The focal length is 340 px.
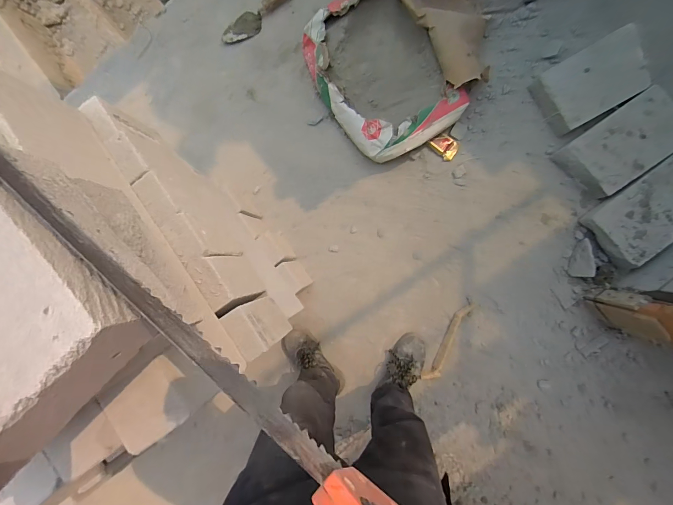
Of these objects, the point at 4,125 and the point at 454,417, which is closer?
the point at 4,125

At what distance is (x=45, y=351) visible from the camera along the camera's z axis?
0.225 metres

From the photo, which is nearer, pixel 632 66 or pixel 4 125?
pixel 4 125

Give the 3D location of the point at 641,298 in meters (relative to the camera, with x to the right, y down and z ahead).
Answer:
(0.841, 0.128, 0.933)

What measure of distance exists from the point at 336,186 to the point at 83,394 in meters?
1.086

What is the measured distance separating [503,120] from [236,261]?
107.8 cm

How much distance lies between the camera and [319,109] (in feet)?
4.179

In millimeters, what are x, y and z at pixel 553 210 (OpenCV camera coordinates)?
(761, -146, 1189)

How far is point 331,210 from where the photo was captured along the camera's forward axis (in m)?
1.253

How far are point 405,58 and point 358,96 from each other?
21.4cm

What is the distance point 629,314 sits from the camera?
92.9cm

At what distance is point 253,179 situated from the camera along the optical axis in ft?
4.248

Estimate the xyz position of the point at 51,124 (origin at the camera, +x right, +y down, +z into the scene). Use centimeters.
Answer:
(-48.0, -21.5, 57.1)

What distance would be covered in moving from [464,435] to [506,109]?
3.831ft

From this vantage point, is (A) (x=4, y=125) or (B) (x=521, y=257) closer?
(A) (x=4, y=125)

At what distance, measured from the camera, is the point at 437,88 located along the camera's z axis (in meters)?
1.131

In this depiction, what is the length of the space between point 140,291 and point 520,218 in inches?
48.43

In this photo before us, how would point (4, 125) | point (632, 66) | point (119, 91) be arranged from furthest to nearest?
point (119, 91) → point (632, 66) → point (4, 125)

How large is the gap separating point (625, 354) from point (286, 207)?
1.269m

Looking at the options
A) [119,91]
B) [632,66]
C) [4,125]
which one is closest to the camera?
[4,125]

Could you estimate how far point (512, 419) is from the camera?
1.177 meters

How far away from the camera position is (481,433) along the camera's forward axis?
1.185 metres

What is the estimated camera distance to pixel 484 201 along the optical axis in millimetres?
1193
